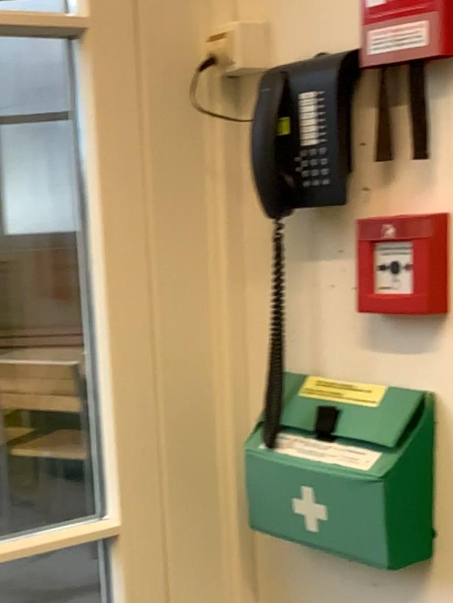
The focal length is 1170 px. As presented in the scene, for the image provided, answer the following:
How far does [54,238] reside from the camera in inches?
90.9

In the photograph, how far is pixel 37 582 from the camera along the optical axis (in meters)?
2.45

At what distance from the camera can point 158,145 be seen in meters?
1.88

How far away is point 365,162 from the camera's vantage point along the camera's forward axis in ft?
5.61

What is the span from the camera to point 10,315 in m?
2.76

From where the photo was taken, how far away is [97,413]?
1.83 metres

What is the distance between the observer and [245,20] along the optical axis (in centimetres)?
186

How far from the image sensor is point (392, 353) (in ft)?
5.54

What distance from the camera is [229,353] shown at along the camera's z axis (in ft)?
6.40

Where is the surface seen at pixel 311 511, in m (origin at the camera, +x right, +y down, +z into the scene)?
(0.13, 0.31, 1.72)

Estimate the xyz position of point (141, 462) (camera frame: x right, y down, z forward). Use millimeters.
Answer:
(-137, 261, 1874)

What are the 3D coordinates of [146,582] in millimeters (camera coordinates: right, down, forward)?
(-130, 467, 1902)
